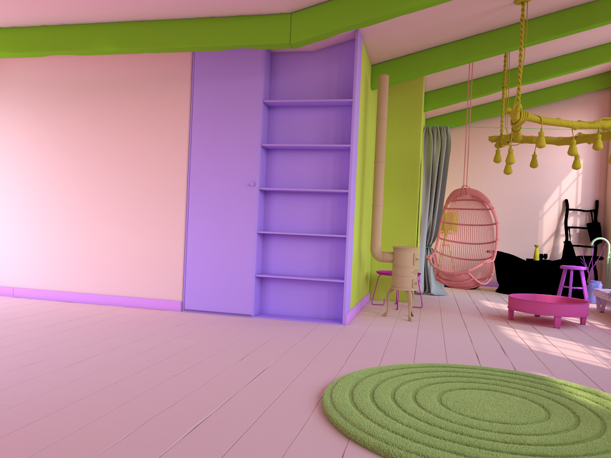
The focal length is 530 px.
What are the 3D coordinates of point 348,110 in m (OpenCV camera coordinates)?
(0.47, -1.34, 5.71)

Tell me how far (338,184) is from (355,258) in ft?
2.92

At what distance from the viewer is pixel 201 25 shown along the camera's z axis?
4984 millimetres

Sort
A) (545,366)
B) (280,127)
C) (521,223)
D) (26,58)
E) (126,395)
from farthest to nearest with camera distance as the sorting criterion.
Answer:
(521,223)
(26,58)
(280,127)
(545,366)
(126,395)

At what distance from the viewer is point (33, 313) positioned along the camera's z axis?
17.6 feet

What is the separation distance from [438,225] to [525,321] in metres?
2.79

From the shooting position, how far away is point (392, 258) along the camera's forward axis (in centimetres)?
611

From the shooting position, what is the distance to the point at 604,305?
24.0ft

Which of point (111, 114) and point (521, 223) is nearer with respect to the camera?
point (111, 114)

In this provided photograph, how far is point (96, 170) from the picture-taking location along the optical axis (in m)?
6.16

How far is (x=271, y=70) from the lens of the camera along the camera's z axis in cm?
591

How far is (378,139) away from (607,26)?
3.73 metres

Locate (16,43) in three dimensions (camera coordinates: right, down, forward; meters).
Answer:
(-2.98, -1.98, 5.46)

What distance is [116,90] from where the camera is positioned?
610cm

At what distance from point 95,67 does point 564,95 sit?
26.8ft

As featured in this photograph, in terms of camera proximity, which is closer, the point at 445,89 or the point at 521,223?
the point at 445,89

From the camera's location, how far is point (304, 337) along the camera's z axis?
4793 mm

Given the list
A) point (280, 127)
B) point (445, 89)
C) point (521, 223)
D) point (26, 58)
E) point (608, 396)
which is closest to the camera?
point (608, 396)

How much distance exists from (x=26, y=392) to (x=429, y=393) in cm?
232

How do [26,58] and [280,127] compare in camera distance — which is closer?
[280,127]

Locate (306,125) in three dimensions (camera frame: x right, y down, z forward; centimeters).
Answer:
(1, -121, 582)

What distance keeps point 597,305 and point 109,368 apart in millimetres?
6750

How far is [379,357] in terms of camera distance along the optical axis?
418cm
